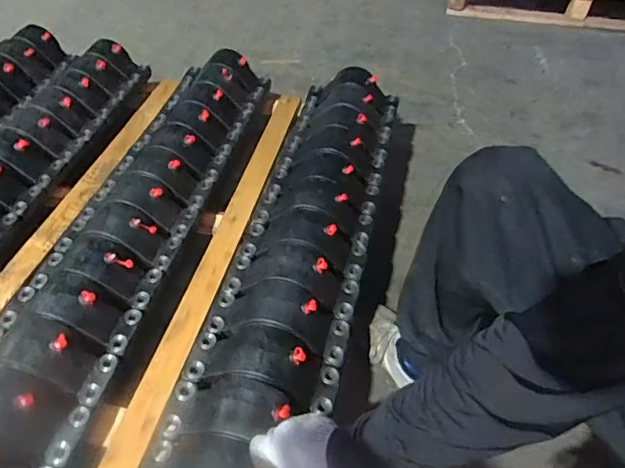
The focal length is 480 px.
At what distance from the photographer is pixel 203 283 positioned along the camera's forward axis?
909mm

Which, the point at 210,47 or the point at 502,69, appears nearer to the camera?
the point at 502,69

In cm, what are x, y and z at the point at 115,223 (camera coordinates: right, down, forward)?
(-35.3, -1.9, 85.8)

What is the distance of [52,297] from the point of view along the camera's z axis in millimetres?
756

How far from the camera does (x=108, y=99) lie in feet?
3.949

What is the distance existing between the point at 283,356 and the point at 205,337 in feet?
0.504

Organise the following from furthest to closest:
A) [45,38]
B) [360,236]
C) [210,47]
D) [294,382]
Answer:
[210,47] → [45,38] → [360,236] → [294,382]

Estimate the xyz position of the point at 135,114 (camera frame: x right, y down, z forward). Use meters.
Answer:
(-0.456, -0.308, 1.236)

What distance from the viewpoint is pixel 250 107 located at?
119.4 centimetres

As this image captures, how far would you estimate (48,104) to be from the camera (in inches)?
43.71

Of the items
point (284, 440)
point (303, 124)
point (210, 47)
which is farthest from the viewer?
point (210, 47)

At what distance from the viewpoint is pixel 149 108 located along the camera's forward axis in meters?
1.253

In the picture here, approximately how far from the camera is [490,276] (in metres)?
0.562

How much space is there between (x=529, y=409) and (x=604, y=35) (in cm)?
146.3

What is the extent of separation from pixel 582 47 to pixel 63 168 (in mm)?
1479

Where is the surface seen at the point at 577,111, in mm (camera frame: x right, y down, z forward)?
(727, -337, 1318)

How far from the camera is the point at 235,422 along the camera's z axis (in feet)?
2.035

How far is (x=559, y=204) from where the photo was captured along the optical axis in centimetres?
51.3

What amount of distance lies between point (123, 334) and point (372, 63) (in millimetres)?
1129

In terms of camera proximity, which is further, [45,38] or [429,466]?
[45,38]

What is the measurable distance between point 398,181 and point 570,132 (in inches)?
19.37

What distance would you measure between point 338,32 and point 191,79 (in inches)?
26.20
